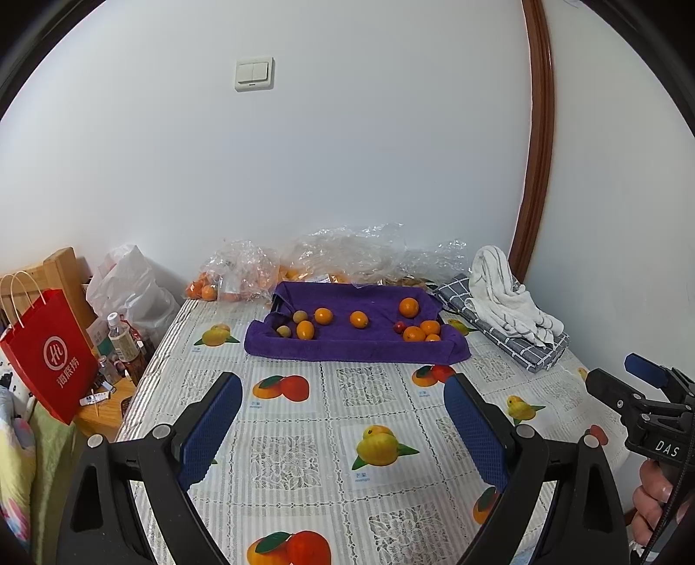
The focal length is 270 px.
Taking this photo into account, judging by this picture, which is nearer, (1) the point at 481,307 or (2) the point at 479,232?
(1) the point at 481,307

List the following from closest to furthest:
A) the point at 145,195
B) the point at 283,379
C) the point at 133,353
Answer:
the point at 283,379 < the point at 133,353 < the point at 145,195

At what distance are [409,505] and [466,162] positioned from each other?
29.39 inches

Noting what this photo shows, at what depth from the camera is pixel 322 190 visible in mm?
598

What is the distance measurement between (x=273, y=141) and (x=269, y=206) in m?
0.160

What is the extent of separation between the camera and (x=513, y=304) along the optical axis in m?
0.487

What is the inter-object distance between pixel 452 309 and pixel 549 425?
0.362 meters

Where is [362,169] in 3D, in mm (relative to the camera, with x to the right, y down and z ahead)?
(46, -315, 582)

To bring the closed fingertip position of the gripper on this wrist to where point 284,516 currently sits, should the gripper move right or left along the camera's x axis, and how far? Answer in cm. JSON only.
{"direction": "left", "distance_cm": 6.2}

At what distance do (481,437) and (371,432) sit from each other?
0.271 m

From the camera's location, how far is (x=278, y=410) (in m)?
0.335

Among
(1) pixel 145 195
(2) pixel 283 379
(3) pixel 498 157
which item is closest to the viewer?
(2) pixel 283 379

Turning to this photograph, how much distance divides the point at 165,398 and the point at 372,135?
0.669 meters

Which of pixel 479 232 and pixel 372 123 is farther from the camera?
pixel 479 232

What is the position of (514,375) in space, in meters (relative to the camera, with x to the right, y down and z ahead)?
(0.315, 0.136, 0.406)

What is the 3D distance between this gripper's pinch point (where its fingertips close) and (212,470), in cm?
24.8

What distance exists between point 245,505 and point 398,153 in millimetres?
721

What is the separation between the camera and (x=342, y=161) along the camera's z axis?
0.566 meters

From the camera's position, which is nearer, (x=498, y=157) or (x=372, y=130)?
(x=372, y=130)

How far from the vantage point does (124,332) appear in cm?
44.3

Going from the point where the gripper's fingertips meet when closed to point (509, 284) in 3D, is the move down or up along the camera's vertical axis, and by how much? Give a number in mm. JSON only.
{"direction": "up", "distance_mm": 74}

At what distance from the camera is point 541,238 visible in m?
0.646

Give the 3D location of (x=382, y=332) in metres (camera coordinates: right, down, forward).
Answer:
(0.075, 0.059, 0.503)

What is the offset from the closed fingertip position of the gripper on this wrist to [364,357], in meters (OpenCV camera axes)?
(0.034, 0.055, 0.299)

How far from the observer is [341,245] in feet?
2.112

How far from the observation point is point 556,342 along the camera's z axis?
456 millimetres

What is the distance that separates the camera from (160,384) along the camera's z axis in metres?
0.337
